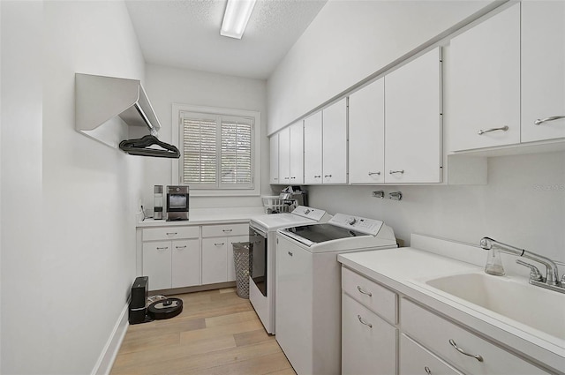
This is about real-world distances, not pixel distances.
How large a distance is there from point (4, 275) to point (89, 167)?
1.12 m

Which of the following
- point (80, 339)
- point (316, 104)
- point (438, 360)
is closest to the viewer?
point (438, 360)

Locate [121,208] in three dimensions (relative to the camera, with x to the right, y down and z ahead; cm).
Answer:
(-141, 19, 226)

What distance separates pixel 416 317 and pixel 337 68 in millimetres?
1844

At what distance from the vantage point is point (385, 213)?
2.07 metres

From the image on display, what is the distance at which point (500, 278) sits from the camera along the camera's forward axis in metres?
1.21

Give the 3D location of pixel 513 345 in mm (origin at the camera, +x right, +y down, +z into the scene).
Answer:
(689, 471, 769)

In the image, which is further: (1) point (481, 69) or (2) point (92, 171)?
(2) point (92, 171)

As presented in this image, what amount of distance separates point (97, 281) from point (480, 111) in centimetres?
228

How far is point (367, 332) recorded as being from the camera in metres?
1.39

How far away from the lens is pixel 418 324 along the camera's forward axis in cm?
110

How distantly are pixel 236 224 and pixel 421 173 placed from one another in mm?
2451

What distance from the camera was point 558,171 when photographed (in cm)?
112

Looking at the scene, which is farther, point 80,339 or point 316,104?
point 316,104

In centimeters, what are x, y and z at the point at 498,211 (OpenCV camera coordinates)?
(113, 12, 135)

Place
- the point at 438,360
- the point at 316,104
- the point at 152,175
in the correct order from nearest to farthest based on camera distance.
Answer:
the point at 438,360, the point at 316,104, the point at 152,175

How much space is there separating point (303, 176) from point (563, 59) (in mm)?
2076

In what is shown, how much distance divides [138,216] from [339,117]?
250cm

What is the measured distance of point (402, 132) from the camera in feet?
4.93

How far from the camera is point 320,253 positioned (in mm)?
1618

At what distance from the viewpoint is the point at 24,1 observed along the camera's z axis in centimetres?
63

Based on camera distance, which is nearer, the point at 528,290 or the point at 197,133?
the point at 528,290

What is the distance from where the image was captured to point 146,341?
2.21m
